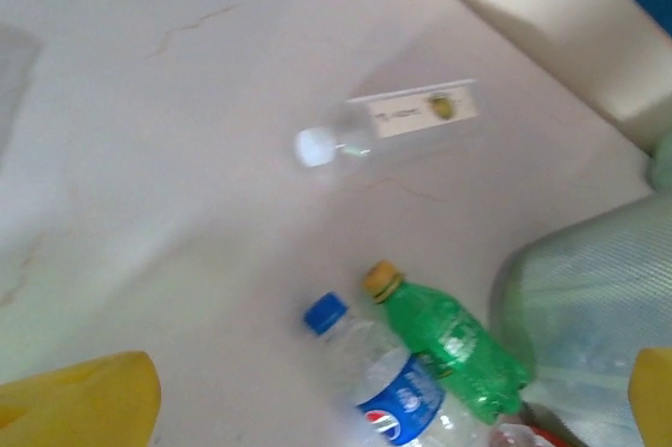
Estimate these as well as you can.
1. In the image, going from the green bottle at pixel [436, 328] to the blue-capped bottle at pixel [421, 421], is the direction up or down?
down
2. Is the green bottle at pixel [436, 328] to the right or left of the gripper in the image?
right
3. Which way do we move the blue-capped bottle at pixel [421, 421] to line it up with the gripper, right or left in the photo?
left
